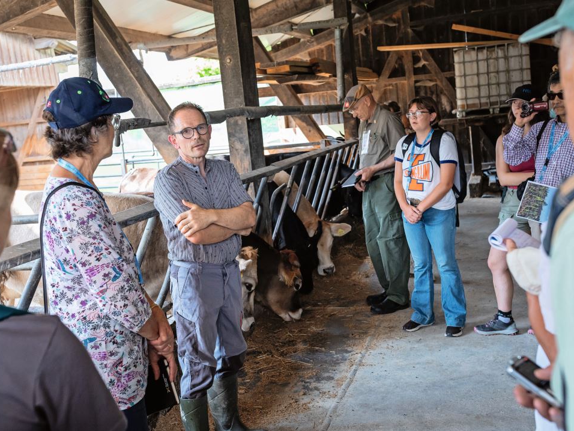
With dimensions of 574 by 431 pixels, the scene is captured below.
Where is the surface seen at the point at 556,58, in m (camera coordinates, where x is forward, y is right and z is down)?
(12.40, 5.67, -3.32)

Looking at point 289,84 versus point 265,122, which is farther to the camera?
point 265,122

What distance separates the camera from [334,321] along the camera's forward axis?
15.3 feet

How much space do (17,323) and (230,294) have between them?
75.2 inches

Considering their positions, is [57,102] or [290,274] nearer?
[57,102]

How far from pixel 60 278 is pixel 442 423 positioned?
2118 millimetres

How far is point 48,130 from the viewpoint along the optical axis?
1.90m

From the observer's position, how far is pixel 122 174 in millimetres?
13132

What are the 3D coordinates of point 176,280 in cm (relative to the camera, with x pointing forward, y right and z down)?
(273, -52, 31)

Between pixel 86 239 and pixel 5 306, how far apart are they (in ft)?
2.58

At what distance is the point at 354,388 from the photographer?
3.47m

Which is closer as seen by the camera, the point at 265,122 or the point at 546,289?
the point at 546,289

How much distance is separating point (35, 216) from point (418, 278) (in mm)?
2700

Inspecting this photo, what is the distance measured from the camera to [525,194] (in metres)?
3.13

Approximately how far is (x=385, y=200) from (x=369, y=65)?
9.79 meters

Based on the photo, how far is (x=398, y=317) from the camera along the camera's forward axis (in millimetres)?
4612

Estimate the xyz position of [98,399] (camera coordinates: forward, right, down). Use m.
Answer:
(1.06, -0.35, 0.34)

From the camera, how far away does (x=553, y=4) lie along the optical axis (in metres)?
11.8

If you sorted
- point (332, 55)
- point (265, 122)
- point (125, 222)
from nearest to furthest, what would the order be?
point (125, 222)
point (332, 55)
point (265, 122)

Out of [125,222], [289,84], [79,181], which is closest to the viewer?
[79,181]

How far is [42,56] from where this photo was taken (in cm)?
702

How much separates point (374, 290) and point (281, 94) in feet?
14.0

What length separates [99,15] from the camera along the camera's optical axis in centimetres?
368
